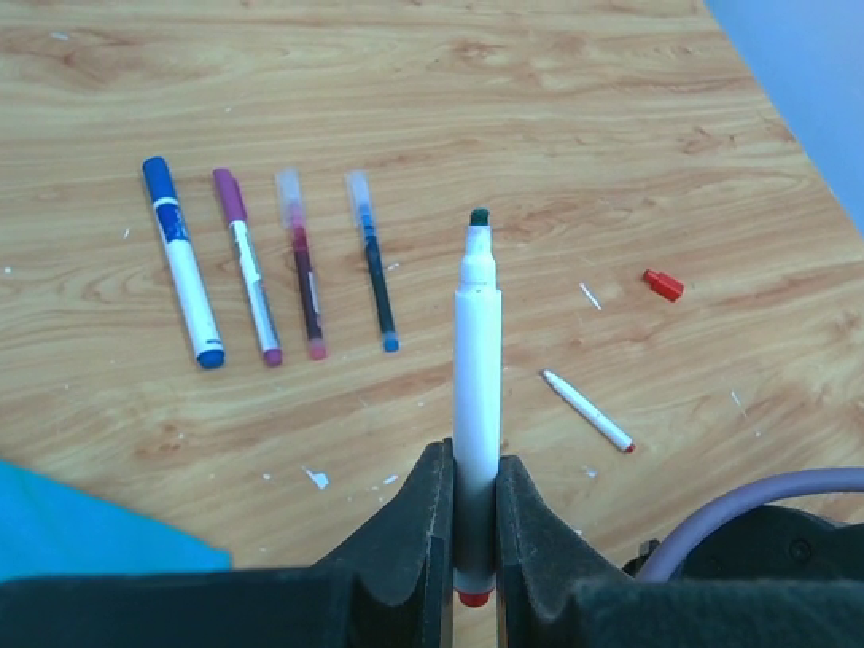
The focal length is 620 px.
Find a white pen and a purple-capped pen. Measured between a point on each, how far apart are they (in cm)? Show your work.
White pen: pixel (474, 366), depth ~ 12.1 cm
Purple-capped pen: pixel (249, 269), depth ~ 38.2 cm
Gap in the image plane ~ 15.7 cm
Depth gap = 38.2 - 12.1 = 26.1 cm
Straight-line distance = sqrt(gap in the image plane**2 + depth gap**2) = sqrt(15.7**2 + 26.1**2) = 30.5 cm
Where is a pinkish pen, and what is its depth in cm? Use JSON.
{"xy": [303, 265], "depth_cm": 39.8}
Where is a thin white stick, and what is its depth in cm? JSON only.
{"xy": [587, 411], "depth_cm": 43.2}
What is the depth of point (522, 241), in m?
0.48
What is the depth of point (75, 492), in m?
0.29
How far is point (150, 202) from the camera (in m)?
0.39
